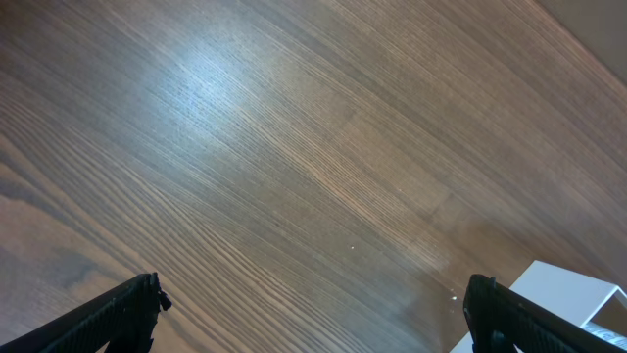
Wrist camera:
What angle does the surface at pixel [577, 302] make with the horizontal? 89°.
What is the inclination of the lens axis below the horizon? 83°.
